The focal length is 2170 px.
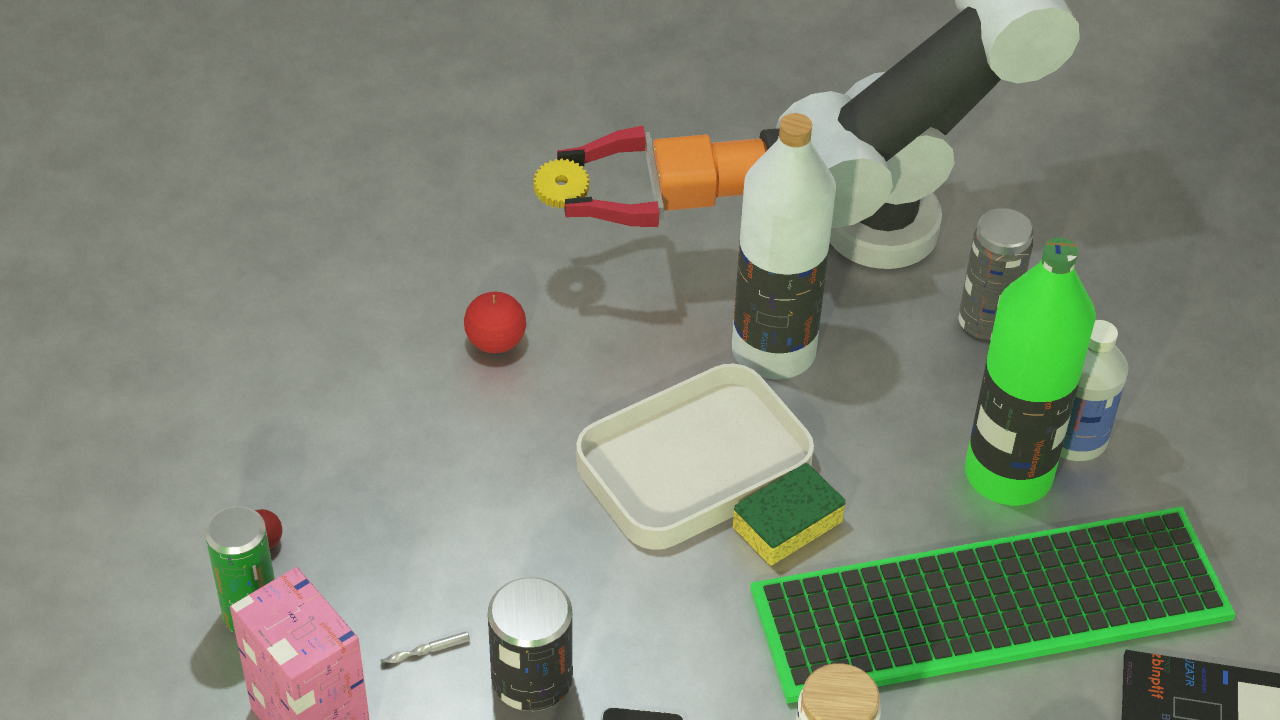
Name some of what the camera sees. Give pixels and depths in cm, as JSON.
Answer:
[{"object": "tray", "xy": [690, 454], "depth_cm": 215.4}, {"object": "bottle", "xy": [1096, 396], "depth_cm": 208.9}]

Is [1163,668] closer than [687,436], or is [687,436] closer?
[1163,668]

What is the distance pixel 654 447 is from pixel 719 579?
0.17 meters

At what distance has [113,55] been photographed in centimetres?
254.1

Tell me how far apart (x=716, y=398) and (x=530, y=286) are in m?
0.25

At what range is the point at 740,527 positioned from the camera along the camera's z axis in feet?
6.83

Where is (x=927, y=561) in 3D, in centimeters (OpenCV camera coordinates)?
(27.2, 19.1, 205.5)

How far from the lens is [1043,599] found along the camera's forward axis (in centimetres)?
202.9

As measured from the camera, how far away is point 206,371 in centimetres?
221.8

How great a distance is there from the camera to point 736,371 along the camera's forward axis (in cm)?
220.2

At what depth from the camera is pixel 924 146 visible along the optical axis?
7.275 feet

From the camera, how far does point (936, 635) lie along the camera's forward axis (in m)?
2.00

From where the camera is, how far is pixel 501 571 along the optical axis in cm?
205.9

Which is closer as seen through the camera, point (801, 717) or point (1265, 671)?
point (801, 717)

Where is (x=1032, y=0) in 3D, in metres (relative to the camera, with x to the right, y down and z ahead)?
(0.384, -0.351, 2.125)

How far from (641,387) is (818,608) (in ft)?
1.07

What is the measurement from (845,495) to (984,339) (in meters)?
0.26

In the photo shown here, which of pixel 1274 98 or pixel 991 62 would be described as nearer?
pixel 991 62
